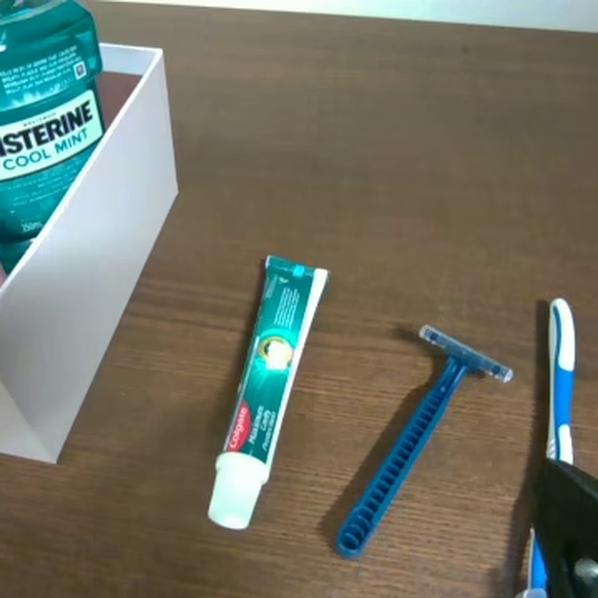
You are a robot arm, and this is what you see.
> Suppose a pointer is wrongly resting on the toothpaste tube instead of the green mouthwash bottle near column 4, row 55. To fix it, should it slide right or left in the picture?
left
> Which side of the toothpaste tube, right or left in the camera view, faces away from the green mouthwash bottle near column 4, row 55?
right
